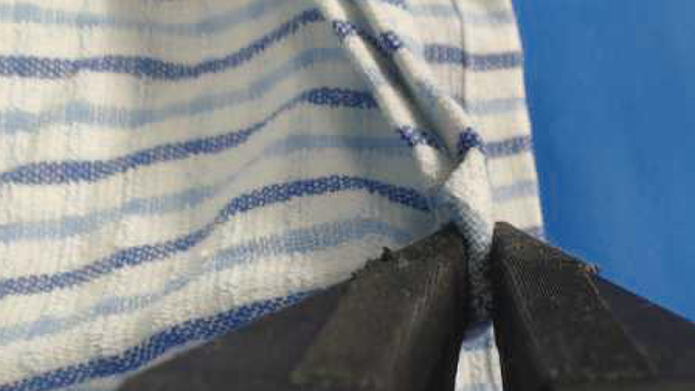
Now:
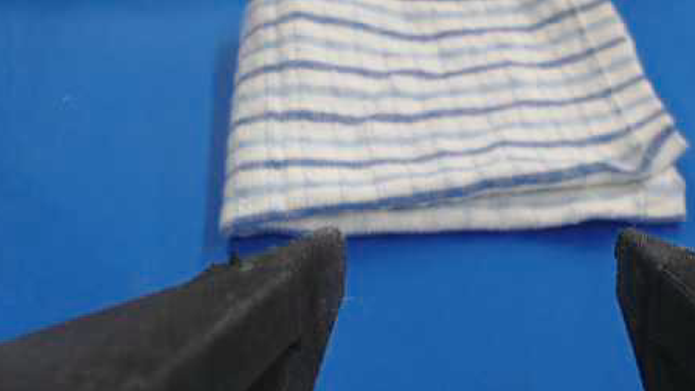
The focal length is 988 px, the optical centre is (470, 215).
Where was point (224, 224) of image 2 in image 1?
out of view
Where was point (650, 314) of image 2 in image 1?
on the gripper
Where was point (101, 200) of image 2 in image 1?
out of view
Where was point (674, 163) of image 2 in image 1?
hidden
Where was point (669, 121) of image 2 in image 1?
hidden
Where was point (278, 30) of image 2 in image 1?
out of view
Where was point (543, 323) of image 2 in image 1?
out of view
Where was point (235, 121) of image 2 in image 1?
out of view
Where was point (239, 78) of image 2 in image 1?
out of view
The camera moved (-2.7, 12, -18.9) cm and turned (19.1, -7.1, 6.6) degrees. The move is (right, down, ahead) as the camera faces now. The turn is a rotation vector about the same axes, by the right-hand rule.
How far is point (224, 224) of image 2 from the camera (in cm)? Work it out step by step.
In image 1: out of view, so can't triangulate
Depth ≈ 36.6 cm
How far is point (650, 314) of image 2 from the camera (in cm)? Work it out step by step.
In image 1: it moves with the camera, so can't triangulate
Depth ≈ 14.3 cm
